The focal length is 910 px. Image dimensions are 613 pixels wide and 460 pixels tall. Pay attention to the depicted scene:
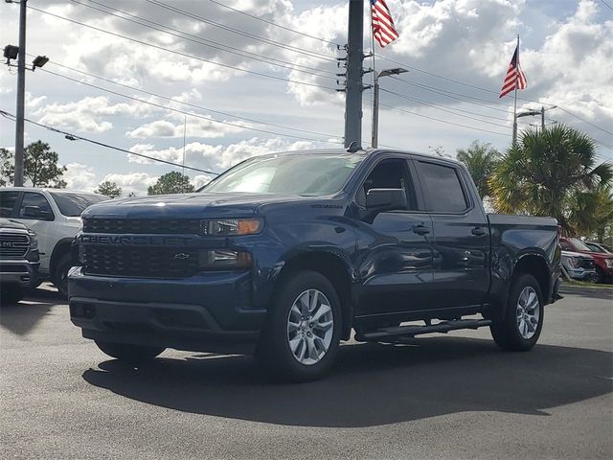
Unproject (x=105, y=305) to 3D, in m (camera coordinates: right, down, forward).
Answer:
(-1.51, 0.57, 6.82)

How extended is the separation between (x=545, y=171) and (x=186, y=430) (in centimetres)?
2479

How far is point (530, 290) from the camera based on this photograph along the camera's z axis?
977cm

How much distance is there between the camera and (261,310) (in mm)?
6598

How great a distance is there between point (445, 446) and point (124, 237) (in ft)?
9.91

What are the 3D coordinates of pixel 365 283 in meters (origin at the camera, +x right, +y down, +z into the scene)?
(0.49, 0.44, 7.51)

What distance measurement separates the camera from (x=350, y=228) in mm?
7426

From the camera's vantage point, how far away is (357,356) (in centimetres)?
874

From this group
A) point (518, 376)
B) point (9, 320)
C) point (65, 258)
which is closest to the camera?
point (518, 376)

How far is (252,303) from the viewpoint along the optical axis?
6551 millimetres

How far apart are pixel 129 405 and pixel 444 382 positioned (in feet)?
8.76

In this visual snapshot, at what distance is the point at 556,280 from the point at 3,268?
7.20 m

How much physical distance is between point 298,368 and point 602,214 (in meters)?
25.6

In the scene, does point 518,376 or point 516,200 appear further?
point 516,200

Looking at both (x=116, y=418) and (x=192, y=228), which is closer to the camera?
(x=116, y=418)

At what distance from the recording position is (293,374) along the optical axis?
678 centimetres

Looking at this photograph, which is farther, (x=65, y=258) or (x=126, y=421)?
(x=65, y=258)

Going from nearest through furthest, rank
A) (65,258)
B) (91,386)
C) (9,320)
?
(91,386) < (9,320) < (65,258)

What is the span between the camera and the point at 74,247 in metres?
7.59

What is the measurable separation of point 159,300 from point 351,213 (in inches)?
72.6

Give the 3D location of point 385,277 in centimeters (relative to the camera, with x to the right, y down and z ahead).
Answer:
(67, 40, 773)

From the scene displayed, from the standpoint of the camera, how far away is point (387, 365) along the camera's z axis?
820 centimetres

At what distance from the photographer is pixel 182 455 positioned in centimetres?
468
